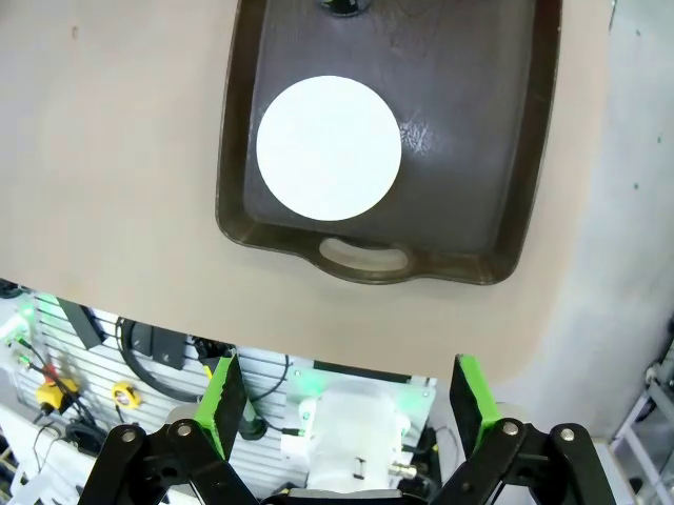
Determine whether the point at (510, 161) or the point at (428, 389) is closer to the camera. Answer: the point at (510, 161)
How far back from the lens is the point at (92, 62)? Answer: 32.5 centimetres
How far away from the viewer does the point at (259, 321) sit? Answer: 40.6 centimetres
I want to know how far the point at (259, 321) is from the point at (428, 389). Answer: 32.7 centimetres
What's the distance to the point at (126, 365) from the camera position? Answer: 64.8 centimetres
